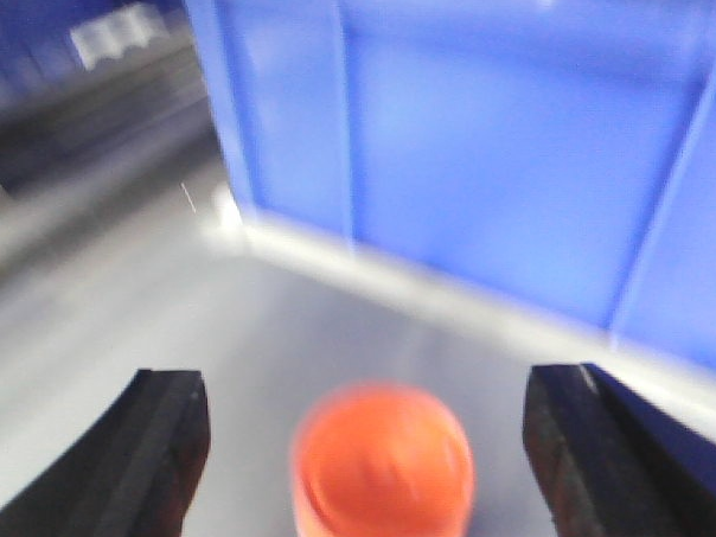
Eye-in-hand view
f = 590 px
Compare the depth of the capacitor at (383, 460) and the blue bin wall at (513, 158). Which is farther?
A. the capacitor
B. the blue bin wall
B.
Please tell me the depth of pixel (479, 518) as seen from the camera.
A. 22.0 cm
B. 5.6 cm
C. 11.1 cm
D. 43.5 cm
A.
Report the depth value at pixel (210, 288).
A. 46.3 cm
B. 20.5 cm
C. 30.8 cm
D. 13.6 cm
C.
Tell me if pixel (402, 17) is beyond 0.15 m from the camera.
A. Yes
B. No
A.
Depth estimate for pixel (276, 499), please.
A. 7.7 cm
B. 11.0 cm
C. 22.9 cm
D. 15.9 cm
C.
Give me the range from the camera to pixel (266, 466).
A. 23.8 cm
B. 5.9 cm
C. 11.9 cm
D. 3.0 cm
A.
